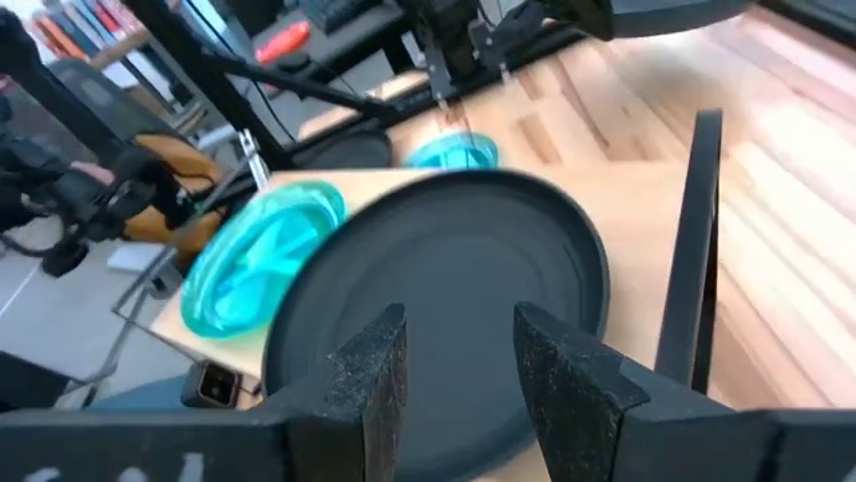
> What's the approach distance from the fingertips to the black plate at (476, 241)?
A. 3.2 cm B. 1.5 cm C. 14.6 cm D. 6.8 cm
C
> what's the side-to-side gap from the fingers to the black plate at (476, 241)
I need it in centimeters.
2.0 cm right
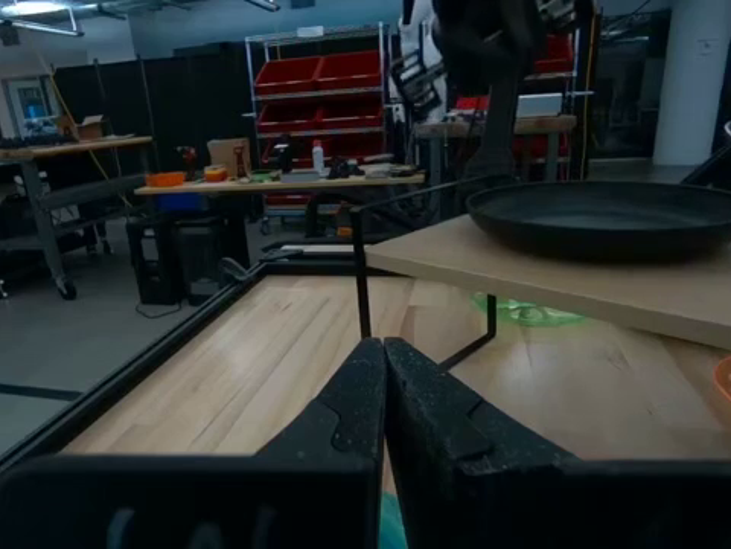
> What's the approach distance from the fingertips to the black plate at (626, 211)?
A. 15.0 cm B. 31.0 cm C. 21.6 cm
B
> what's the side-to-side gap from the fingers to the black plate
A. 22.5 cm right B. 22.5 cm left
A
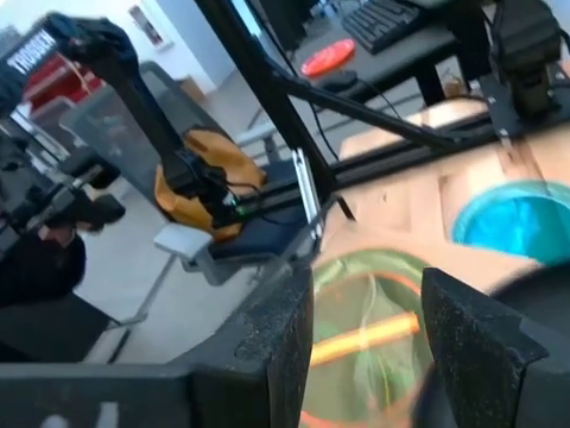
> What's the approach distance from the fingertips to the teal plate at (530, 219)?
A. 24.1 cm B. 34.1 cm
B
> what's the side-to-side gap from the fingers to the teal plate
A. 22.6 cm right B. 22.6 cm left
A
